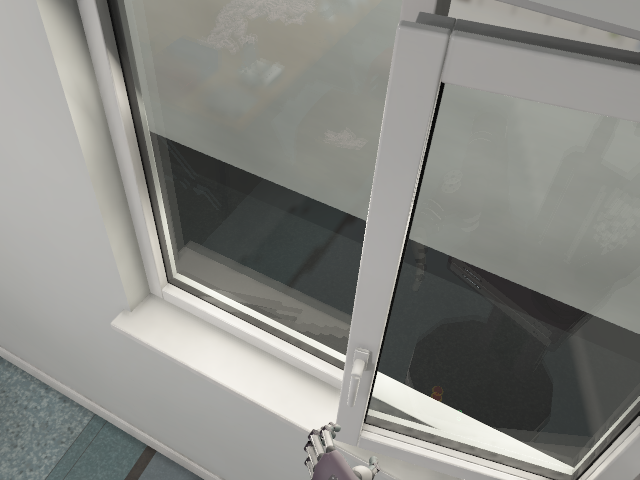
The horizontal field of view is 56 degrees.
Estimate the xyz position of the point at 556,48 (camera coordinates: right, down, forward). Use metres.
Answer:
(0.275, -0.223, 0.705)

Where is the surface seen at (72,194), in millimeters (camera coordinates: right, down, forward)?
(-602, -111, 1475)

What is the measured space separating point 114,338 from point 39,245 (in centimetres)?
39.2

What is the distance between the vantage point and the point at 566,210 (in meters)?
2.923

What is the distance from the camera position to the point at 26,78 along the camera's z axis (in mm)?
1248

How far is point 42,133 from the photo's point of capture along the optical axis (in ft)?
4.456

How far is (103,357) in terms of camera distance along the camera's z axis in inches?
84.49

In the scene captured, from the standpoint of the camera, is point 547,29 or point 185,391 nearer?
point 185,391

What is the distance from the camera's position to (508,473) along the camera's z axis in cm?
140.1

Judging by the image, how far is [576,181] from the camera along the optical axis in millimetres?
2796

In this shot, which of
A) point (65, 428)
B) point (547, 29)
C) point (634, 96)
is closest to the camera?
point (634, 96)

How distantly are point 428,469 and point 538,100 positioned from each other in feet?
3.533

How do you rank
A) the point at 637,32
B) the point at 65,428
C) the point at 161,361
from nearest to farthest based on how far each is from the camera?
1. the point at 637,32
2. the point at 161,361
3. the point at 65,428

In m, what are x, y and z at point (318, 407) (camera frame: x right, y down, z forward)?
(-0.004, 0.441, 1.595)

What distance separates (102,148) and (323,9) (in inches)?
70.73

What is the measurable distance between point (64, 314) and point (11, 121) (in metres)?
0.861

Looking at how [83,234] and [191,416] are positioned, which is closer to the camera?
[83,234]

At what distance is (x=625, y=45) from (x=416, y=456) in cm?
180.2

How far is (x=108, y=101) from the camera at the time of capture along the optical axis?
130.6 cm

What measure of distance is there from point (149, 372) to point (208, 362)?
0.445 metres

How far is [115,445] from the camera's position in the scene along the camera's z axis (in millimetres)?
2548

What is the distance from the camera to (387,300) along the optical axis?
1048 mm

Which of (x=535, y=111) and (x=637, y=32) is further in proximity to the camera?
(x=535, y=111)
